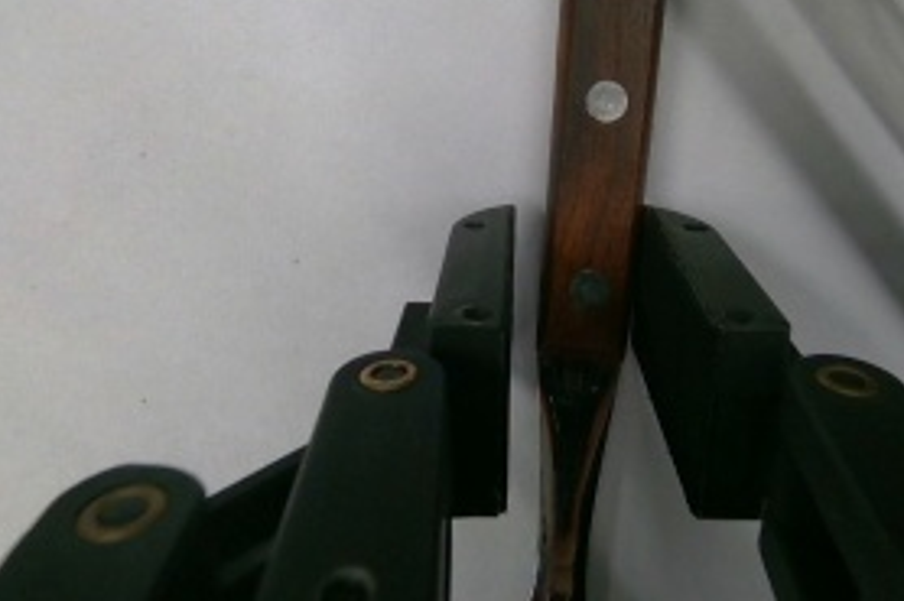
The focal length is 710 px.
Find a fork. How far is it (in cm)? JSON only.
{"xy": [612, 66], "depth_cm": 8.4}
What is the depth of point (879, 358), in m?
0.109
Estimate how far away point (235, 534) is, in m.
0.061
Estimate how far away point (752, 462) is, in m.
0.072
